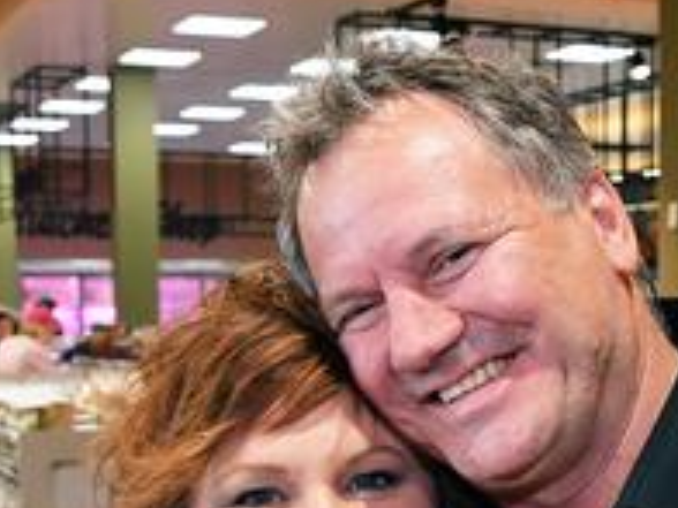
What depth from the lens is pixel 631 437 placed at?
1.38 m

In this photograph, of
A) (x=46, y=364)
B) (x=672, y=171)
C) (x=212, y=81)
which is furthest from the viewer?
(x=212, y=81)

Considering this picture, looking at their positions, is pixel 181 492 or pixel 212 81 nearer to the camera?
pixel 181 492

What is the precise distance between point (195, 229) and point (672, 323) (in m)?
17.0

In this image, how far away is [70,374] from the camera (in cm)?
906

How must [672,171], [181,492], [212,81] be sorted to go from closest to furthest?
[181,492] < [672,171] < [212,81]

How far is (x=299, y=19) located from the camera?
1110cm

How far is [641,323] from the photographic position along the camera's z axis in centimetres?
142

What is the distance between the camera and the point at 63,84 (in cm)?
1358

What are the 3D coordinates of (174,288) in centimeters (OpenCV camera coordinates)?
(-238, 53, 2432)

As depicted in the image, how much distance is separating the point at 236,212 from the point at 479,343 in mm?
22269

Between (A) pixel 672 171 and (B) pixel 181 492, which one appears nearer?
(B) pixel 181 492

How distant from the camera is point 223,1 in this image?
1053 centimetres

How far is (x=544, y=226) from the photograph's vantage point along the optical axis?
135cm

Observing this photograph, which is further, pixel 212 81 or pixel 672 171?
pixel 212 81

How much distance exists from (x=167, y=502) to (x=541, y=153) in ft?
1.54

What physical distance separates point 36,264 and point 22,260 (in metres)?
0.22

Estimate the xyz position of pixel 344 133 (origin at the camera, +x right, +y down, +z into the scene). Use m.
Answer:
(0.01, -0.10, 1.40)

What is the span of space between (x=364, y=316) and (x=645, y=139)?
31.7ft

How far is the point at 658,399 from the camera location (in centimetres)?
140

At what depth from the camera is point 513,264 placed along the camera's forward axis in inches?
52.1

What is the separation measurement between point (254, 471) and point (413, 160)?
320mm

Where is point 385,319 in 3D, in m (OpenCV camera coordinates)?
(0.04, 0.06, 1.39)
